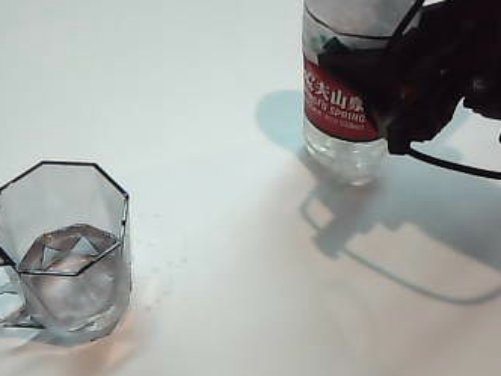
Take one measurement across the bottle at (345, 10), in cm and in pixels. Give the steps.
Actual span ≈ 5.8 cm
Edge pixels: (304, 1), (398, 22)
Apparent span = √((398 − 304)² + (22 − 1)²) = 96 px
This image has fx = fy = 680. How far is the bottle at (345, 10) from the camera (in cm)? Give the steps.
Distance from the camera = focal length × actual span / apparent span = 680 × 5.8 / 96 = 41.1 cm
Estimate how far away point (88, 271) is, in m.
0.371
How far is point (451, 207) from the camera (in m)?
0.501
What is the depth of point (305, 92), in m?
0.476
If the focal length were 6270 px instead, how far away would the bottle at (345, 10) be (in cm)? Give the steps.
Distance from the camera = focal length × actual span / apparent span = 6270 × 5.8 / 96 = 378.8 cm
